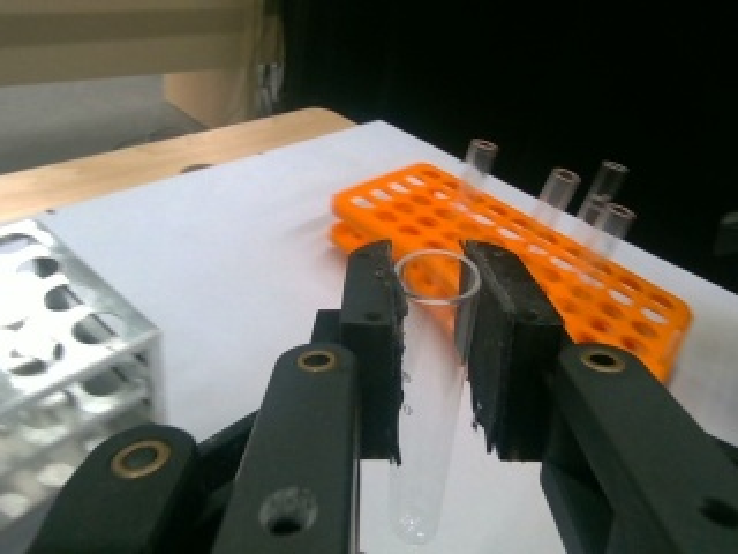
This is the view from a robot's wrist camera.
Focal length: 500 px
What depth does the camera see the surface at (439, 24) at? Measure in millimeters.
1190 mm
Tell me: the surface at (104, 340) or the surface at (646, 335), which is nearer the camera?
the surface at (104, 340)
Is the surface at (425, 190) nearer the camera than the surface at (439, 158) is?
yes
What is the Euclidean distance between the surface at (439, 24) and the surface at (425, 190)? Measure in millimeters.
959 mm
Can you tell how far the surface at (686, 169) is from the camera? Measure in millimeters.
902 mm
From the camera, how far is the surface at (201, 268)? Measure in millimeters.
351 mm
